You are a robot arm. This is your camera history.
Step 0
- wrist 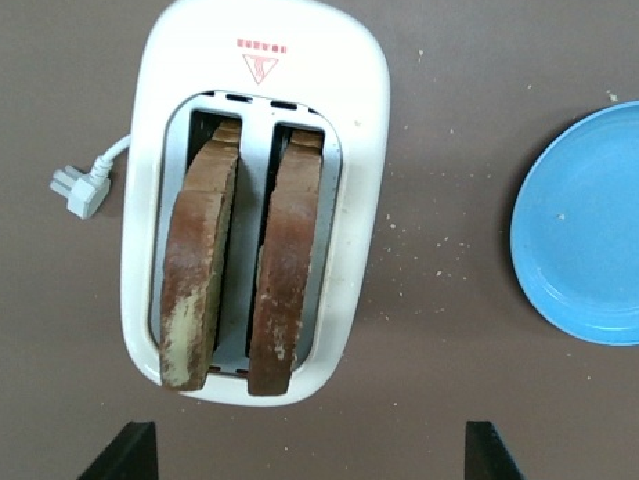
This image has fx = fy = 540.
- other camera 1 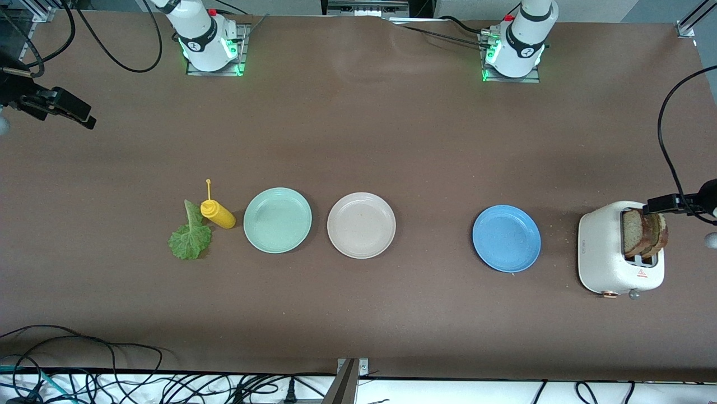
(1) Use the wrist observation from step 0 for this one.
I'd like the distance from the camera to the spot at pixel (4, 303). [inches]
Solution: 18.4
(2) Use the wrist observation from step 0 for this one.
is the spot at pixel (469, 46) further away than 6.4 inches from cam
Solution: yep
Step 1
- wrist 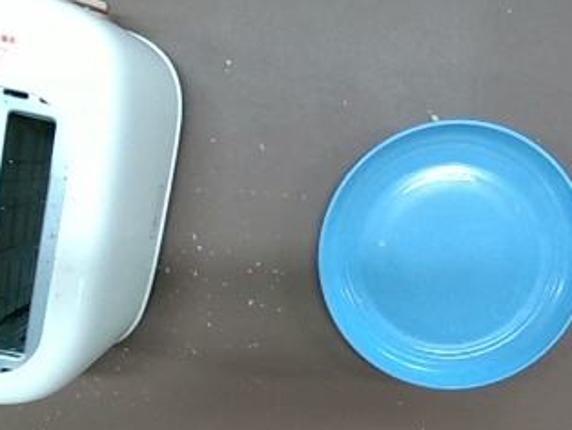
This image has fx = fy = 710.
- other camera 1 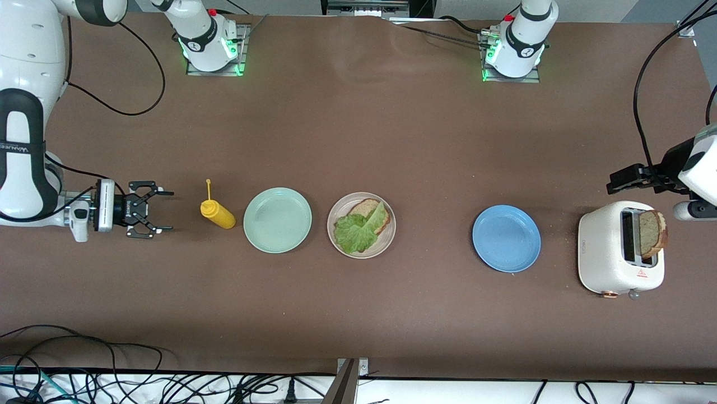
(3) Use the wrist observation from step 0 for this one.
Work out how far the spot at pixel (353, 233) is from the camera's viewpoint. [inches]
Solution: 10.8
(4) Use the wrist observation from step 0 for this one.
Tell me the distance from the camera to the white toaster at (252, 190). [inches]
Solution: 10.8
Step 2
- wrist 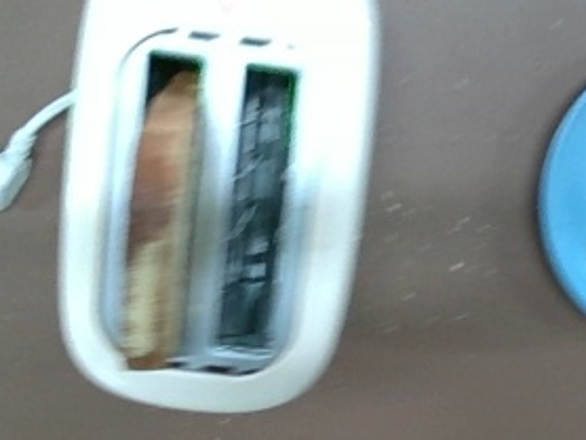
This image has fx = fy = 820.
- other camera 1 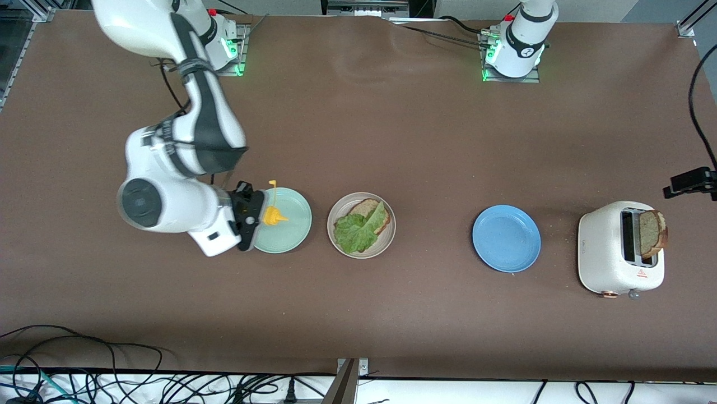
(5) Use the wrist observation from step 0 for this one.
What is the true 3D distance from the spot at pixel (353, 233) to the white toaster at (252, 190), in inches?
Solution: 2.2
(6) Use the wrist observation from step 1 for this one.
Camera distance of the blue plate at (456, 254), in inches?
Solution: 20.6
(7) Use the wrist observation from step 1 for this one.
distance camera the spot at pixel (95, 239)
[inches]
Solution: 14.9
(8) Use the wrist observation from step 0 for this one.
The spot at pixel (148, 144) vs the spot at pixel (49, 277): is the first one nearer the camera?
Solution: yep
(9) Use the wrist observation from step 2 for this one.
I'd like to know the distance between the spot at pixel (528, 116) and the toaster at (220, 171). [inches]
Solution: 9.3
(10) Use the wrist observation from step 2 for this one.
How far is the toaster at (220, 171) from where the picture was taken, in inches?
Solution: 14.3
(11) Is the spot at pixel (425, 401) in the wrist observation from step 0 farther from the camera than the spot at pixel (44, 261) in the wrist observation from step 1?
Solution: yep
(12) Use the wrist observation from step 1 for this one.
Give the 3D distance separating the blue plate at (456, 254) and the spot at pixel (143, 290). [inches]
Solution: 9.1
